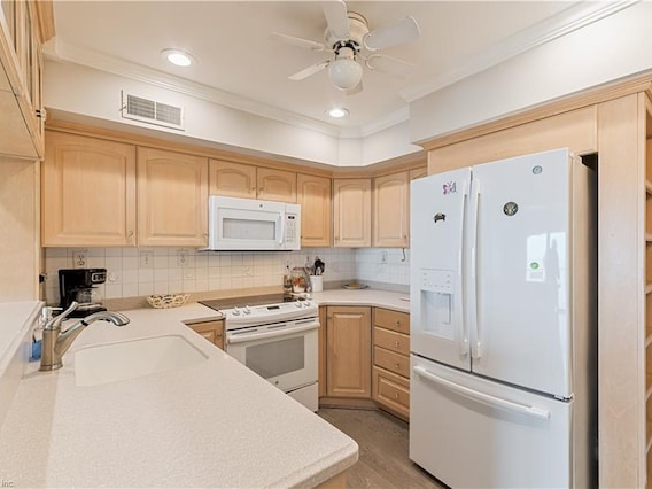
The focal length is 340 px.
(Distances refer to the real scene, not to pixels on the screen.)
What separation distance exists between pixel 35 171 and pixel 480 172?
2.33 meters

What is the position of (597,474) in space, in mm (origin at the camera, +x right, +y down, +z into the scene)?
(1321, 1119, 1610)

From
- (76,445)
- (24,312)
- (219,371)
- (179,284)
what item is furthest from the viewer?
(179,284)

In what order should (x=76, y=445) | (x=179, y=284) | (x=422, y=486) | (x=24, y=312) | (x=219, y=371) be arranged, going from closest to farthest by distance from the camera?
(x=76, y=445)
(x=219, y=371)
(x=24, y=312)
(x=422, y=486)
(x=179, y=284)

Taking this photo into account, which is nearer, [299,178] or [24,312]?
[24,312]

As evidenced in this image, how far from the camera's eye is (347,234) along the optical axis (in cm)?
344

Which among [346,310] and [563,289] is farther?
[346,310]

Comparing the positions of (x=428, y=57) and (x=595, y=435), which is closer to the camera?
(x=595, y=435)

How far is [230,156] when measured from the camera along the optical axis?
2.83 meters

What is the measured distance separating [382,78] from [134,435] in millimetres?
2228

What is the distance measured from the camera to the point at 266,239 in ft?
9.70

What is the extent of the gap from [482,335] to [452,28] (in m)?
1.56

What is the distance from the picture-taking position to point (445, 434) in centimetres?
188

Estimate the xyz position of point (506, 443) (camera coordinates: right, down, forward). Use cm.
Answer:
(87, 96, 162)

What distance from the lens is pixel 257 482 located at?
0.67m

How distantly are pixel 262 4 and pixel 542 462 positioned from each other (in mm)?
2432

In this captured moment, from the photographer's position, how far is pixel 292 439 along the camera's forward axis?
2.69 ft

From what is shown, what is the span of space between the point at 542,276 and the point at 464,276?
1.19 feet

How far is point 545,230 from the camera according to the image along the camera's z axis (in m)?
1.50

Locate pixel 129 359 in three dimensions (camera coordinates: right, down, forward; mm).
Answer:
(-975, 573, 1751)

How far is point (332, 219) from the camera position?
3483 millimetres

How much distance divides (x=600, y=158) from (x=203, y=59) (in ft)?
7.22

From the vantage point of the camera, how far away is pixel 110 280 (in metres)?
2.59
